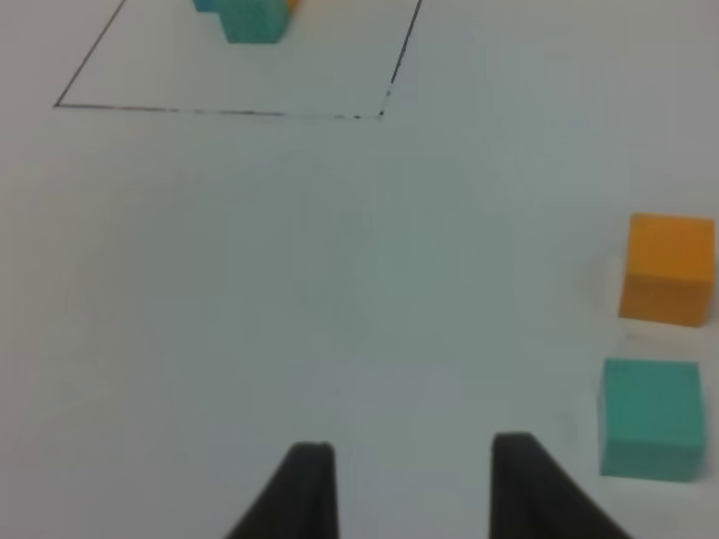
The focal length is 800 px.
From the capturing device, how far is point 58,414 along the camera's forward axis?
1.379ft

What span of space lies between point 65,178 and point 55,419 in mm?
185

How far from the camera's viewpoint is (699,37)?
548 millimetres

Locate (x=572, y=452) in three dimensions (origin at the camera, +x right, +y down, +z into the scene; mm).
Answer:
(99, 85, 370)

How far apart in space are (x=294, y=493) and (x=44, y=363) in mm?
382

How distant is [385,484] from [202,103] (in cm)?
31.8

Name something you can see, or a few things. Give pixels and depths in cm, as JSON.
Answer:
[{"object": "template", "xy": [386, 82], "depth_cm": 56.0}, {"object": "teal-green cube", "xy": [652, 418], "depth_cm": 34.1}, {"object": "orange cube", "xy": [669, 266], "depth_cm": 38.5}]

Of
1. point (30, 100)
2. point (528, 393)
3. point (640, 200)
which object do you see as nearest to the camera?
point (528, 393)

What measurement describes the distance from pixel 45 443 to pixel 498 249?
0.260m

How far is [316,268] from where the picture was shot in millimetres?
461

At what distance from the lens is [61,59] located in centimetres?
62.5

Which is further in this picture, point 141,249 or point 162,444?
point 141,249

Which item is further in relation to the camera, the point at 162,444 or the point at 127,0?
the point at 127,0

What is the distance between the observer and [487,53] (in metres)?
0.566

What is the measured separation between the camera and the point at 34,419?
420mm

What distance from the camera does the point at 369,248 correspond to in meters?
0.465

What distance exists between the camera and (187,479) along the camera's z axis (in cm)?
38.7

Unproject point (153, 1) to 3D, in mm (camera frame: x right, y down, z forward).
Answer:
(-166, -216, 660)
